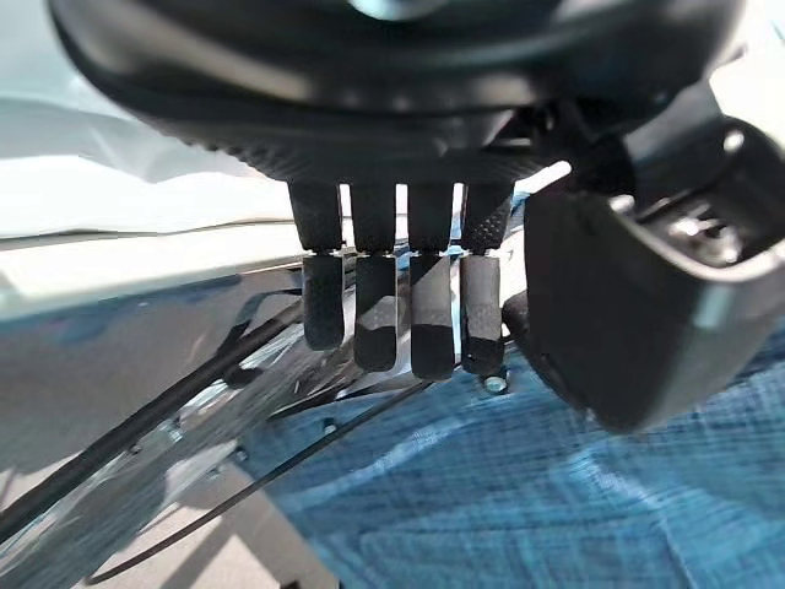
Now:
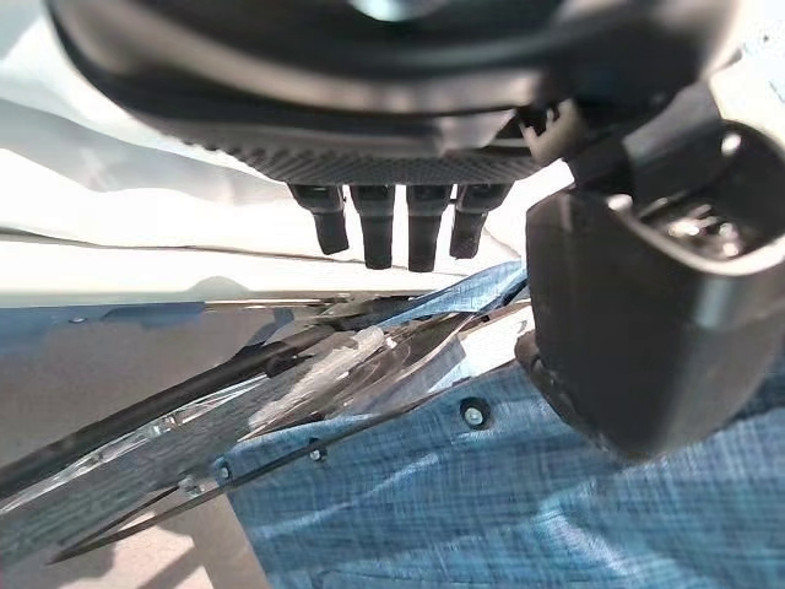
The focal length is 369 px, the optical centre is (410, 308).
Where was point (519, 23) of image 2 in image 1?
on the gripper
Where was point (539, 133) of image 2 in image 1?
on the gripper
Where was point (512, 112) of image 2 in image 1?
on the gripper
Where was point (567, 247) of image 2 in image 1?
on the gripper
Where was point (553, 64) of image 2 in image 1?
on the gripper
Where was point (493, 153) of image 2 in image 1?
on the gripper
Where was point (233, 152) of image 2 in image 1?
on the gripper
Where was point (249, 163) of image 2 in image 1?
on the gripper
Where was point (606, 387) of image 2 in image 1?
on the gripper
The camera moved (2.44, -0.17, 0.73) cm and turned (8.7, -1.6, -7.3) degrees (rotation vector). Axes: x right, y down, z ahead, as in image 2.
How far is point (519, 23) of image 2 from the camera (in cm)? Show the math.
Same point in image 1: it moves with the camera, so can't triangulate
Depth by eye ≈ 4.6 cm
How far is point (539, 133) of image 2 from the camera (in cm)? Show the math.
Same point in image 1: it moves with the camera, so can't triangulate
Depth by eye ≈ 6.3 cm
